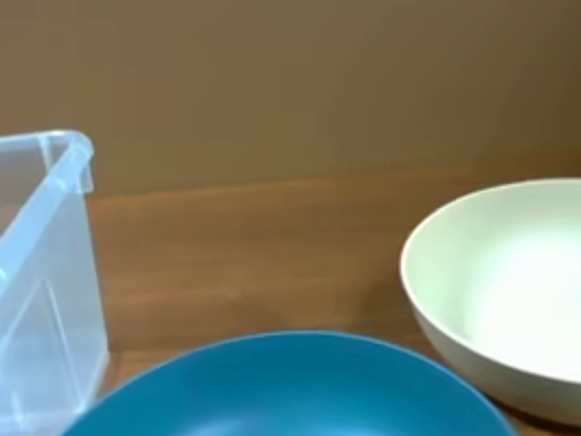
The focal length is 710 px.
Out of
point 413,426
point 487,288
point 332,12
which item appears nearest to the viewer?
point 413,426

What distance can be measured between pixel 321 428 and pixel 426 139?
34.0 centimetres

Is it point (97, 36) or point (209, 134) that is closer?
point (97, 36)

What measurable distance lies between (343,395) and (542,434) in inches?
3.78

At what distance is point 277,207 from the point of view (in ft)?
1.939

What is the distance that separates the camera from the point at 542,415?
336mm

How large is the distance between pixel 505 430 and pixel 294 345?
109mm

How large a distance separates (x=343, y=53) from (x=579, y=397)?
35.8 centimetres

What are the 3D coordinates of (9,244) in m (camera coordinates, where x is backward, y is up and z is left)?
(-0.298, -0.011, 0.116)

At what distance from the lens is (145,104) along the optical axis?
610 mm

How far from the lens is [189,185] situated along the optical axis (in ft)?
2.119

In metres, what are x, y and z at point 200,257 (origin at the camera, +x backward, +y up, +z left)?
(-0.537, -0.029, 0.066)

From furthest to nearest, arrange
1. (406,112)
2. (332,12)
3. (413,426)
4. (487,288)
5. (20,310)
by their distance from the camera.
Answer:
(406,112), (332,12), (487,288), (413,426), (20,310)

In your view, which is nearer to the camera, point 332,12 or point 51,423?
point 51,423

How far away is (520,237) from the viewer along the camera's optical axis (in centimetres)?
45.9

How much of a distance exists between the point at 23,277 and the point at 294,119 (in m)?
0.350

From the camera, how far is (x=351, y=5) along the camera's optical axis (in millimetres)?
566

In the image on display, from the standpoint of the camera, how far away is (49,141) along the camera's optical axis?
421 millimetres

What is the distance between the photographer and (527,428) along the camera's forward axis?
34.4 cm

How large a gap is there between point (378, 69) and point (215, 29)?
138mm

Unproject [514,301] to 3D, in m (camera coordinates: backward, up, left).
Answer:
(-0.433, -0.050, -0.137)

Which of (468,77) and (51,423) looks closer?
(51,423)

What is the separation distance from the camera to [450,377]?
1.016 ft
